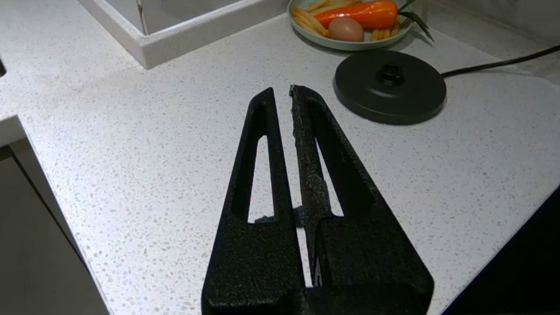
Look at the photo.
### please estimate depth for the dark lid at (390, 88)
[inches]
19.7 in.

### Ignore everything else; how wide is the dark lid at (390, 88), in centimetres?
13.6 cm.

